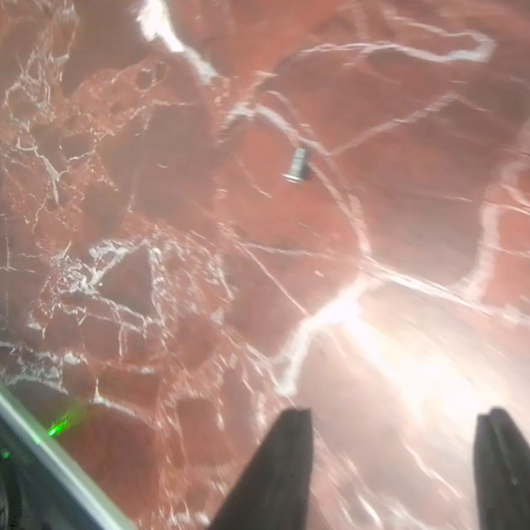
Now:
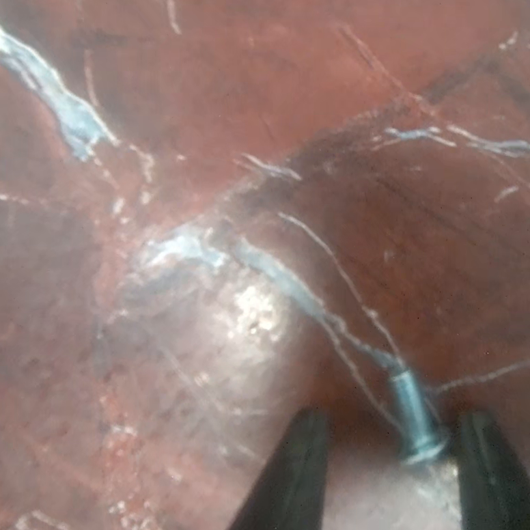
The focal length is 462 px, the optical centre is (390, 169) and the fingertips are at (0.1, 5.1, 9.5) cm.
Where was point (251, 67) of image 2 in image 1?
[257, 38]
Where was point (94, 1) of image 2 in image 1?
[208, 27]
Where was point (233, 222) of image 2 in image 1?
[254, 98]
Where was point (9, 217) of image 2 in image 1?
[184, 111]
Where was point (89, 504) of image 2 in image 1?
[210, 225]
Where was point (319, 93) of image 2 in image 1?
[279, 42]
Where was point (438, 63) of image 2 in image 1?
[318, 21]
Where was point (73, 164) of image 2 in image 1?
[203, 87]
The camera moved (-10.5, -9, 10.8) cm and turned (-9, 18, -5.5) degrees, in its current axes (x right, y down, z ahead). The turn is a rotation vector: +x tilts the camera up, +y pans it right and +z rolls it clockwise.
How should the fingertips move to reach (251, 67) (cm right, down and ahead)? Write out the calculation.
In image 1: (257, 38)
Lens distortion: small
Corrected for the turn = (257, 38) rotated by (9, -18, 5.5) degrees = (82, -98)
Shift in x = 82 - 251 = -169 px
Pixels from centre = 82 - 390 = -308 px
Depth = (focal length * move right - pixels from centre * move ahead) / shift = (462 * (-10.5) - (-308) * 10.8) / (-169) = (-4851 - (-3326.4)) / (-169) = -1524.6 / (-169) = 9.0 cm
Right of the camera ≈ -2.7 cm
Down from the camera ≈ -1.8 cm
Offset = (right, down, depth) - fingertips = (-2.7, -1.8, 9.0) - (0.1, 5.1, 9.5) = (-2.8, -6.9, -0.5) cm
Between the fingers? no
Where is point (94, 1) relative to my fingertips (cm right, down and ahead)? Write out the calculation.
In image 1: (208, 27)
Lens distortion: small, but non-square pixels can throw off triangulation
Depth ≈ 8.9 cm
Right of the camera ≈ -5.7 cm
Down from the camera ≈ -3.0 cm
Offset = (right, down, depth) - fingertips = (-5.7, -3.0, 8.9) - (0.1, 5.1, 9.5) = (-5.8, -8.1, -0.6) cm
Between the fingers? no
